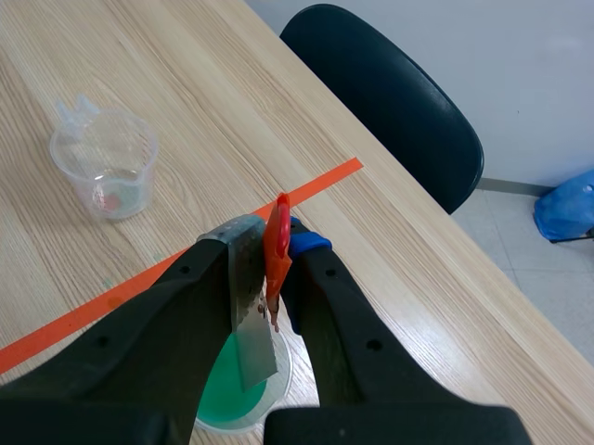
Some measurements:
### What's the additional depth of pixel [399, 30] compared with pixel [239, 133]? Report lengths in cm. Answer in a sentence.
The depth of pixel [399, 30] exceeds that of pixel [239, 133] by 44.1 cm.

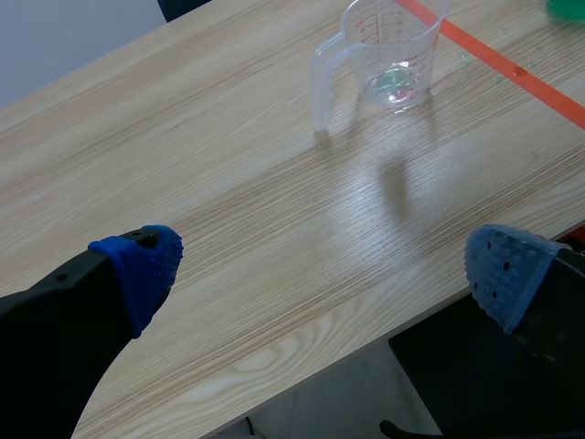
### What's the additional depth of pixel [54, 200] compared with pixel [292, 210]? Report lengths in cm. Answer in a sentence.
The depth of pixel [54, 200] exceeds that of pixel [292, 210] by 8.4 cm.

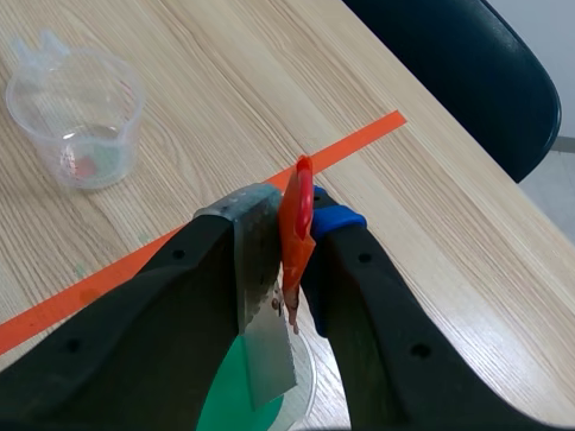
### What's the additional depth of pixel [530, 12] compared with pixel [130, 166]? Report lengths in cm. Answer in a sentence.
The depth of pixel [530, 12] exceeds that of pixel [130, 166] by 61.7 cm.

